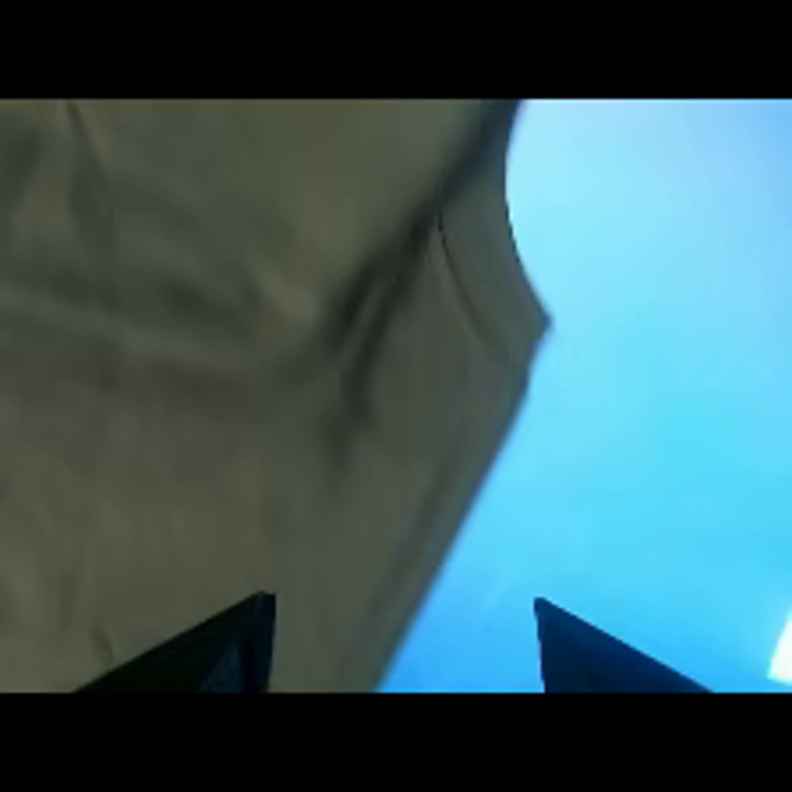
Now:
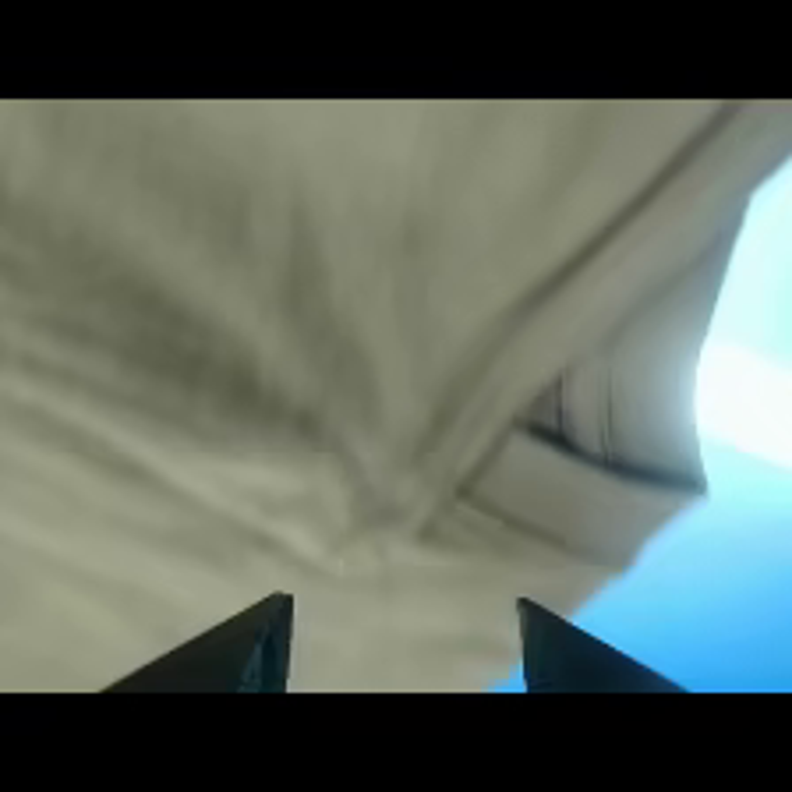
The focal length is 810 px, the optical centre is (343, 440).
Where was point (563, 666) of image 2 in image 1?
on the gripper
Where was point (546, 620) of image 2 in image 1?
on the gripper
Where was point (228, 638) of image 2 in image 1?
on the gripper
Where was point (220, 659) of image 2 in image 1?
on the gripper
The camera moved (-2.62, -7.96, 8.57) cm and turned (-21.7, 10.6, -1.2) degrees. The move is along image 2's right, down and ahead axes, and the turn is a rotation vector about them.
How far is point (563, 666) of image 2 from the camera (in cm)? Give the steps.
Same point in image 1: it moves with the camera, so can't triangulate
Estimated depth ≈ 13.0 cm
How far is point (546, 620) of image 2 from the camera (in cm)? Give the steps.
Same point in image 1: it moves with the camera, so can't triangulate
Estimated depth ≈ 14.7 cm
